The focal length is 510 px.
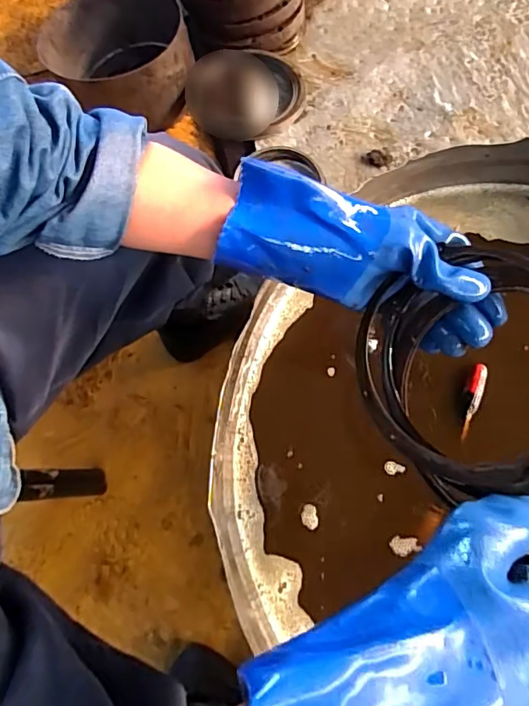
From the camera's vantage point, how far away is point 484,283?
13.77 inches

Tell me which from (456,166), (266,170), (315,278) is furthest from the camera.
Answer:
(456,166)

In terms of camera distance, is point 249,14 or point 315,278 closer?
point 315,278

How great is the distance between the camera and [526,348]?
0.504 metres

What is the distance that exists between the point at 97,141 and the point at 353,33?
0.834 m

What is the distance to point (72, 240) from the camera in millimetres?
367

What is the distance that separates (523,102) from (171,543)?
95.7 cm

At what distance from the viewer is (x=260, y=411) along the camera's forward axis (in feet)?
2.325

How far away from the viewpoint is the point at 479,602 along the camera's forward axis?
29.4 cm

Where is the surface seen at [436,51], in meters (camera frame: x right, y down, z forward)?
(0.351, -0.614, 0.894)

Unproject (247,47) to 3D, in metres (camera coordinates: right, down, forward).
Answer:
(-0.035, -0.612, 0.883)

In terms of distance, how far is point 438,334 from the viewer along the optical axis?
37.6 centimetres

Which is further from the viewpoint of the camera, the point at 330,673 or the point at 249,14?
the point at 249,14

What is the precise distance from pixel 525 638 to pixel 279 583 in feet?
0.768

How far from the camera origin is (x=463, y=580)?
302 mm

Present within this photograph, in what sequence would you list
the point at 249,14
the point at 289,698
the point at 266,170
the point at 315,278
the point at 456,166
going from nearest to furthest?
the point at 289,698 → the point at 266,170 → the point at 315,278 → the point at 456,166 → the point at 249,14

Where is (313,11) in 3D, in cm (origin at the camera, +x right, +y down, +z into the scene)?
(10.5, -73.0, 92.3)

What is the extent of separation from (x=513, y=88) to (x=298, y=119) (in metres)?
0.428

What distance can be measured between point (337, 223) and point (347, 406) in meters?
0.366

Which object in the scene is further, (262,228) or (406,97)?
(406,97)

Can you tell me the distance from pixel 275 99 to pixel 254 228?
69.4 cm

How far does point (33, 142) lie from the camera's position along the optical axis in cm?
30.1

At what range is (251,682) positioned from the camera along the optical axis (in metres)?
0.274
